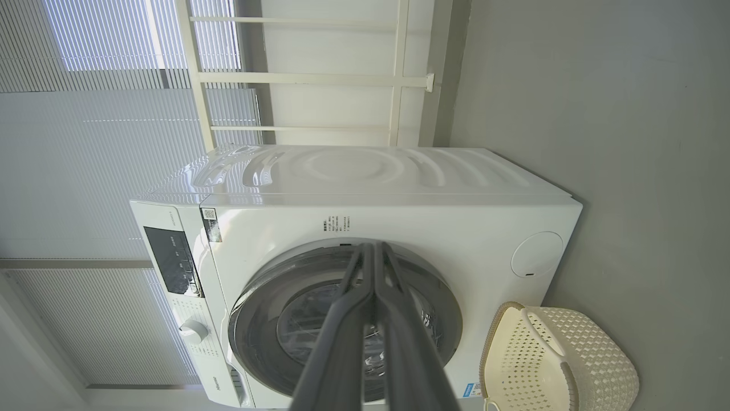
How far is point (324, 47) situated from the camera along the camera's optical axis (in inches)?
41.64

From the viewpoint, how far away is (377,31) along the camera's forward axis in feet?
3.47

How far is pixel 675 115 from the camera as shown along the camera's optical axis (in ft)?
1.03

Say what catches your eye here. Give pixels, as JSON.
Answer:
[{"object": "machine", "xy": [353, 194]}, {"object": "white rack", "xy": [319, 73]}]

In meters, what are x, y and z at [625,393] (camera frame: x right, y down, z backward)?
(0.341, 0.246, -0.348)

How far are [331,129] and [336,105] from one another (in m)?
0.10

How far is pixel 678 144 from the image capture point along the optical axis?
315 millimetres

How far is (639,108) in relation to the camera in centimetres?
36.0

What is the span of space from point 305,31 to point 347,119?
35.2 centimetres

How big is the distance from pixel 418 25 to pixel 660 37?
89.0 centimetres

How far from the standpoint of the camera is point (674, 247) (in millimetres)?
322

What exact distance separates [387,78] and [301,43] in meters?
0.35

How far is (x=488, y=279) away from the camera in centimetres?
47.9

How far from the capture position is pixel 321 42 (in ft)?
3.45

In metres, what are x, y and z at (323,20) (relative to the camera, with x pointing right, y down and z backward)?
(-0.150, -0.673, -1.015)
